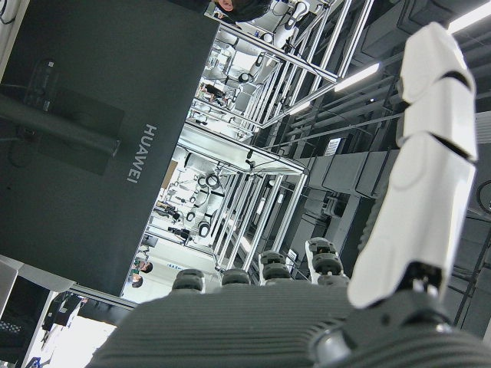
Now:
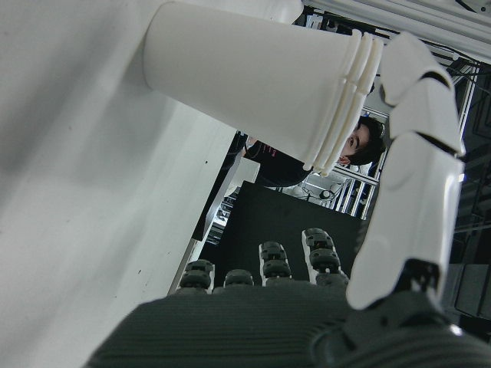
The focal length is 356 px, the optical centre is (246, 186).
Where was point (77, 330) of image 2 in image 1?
out of view
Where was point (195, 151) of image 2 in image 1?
out of view
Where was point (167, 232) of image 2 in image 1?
out of view
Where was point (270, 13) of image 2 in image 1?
out of view
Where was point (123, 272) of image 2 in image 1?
out of view
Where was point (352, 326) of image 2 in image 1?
on the gripper
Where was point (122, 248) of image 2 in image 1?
out of view
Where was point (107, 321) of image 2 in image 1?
out of view
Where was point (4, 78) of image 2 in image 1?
out of view
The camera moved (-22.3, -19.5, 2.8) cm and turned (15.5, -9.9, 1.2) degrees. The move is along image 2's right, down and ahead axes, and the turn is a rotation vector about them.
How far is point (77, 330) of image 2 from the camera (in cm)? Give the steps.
Same point in image 1: out of view, so can't triangulate
Depth ≈ 23.9 cm
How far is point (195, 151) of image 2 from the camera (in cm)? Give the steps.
Same point in image 1: out of view, so can't triangulate
Depth ≈ 36.3 cm
